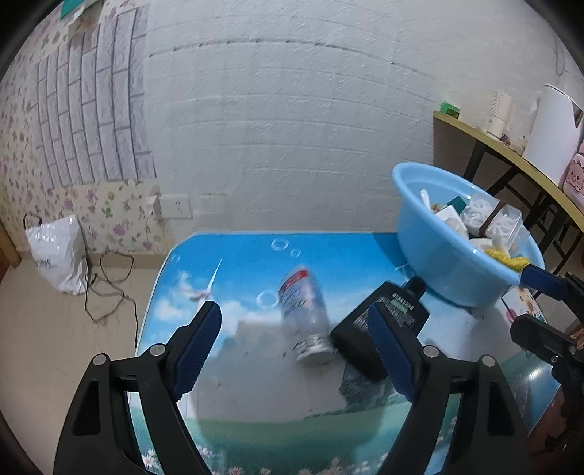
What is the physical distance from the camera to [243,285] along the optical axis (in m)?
0.219

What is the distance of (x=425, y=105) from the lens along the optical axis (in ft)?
1.703

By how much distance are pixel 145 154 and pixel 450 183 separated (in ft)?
2.597

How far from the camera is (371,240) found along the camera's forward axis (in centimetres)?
29.2

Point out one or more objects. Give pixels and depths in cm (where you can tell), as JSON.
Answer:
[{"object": "picture-printed blue table mat", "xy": [256, 421], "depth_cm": 12.3}, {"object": "flat black rectangular bottle", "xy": [362, 330]}]

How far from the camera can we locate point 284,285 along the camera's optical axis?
18.7 cm

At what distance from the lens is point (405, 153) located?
2.097ft

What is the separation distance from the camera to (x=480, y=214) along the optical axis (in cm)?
20.1

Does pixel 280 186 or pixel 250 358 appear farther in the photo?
pixel 280 186

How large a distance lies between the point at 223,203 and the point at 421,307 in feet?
2.186

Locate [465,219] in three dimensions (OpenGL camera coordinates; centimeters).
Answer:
(21.5, 3.0, -21.8)

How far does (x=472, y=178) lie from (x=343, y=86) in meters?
0.533

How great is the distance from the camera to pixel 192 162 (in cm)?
59.8

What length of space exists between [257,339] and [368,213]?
720 millimetres

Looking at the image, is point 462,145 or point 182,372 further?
point 462,145

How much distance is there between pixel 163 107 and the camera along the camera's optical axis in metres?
0.466

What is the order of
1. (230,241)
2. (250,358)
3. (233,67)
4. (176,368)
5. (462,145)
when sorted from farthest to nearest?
(462,145) > (233,67) > (230,241) > (250,358) > (176,368)

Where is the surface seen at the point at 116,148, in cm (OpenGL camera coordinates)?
(-57.1, 30.9, -50.8)
